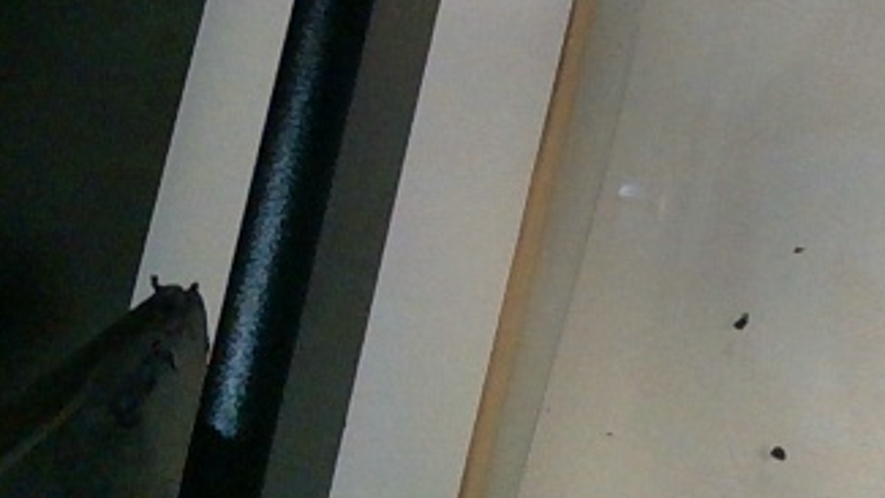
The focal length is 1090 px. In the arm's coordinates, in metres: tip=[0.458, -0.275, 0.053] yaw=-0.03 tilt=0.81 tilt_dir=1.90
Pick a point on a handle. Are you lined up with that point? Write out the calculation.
Handle: at (319, 104)
Going straight down, the gripper lands at: (811, 355)
Gap right in the image ≈ -0.018 m
Gap up in the image ≈ 0.017 m
Image right, in the arm's axes = (cos(yaw), sin(yaw)) = (cos(-0.03), sin(-0.03)) = (1.000, -0.030)
Image up, in the arm's axes = (-sin(yaw), cos(yaw)) = (0.030, 1.000)
Move = gap right * image right + gap up * image up = -0.018 * (1.000, -0.030) + 0.017 * (0.030, 1.000) = (-0.017, 0.018) m
New position = tip + move = (0.458, -0.275) + (-0.017, 0.018) = (0.441, -0.257) m
Length of the move = sqrt((-0.017)^2 + 0.018^2) = 0.025 m
Lined up (within 0.02 m)? 0.025 >= 0.02, so no
